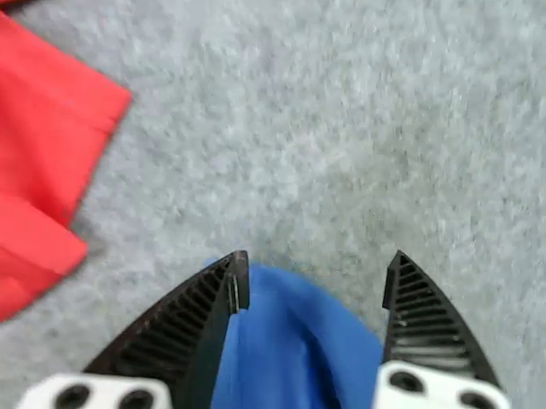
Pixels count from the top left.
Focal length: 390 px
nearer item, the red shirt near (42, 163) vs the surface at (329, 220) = The red shirt near (42, 163).
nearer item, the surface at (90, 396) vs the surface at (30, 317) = The surface at (90, 396).
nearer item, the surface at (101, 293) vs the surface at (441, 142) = The surface at (101, 293).
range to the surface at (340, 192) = 177 millimetres.
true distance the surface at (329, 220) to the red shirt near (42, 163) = 119 millimetres.
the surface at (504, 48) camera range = 180 millimetres.
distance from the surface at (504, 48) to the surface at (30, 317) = 235 millimetres.
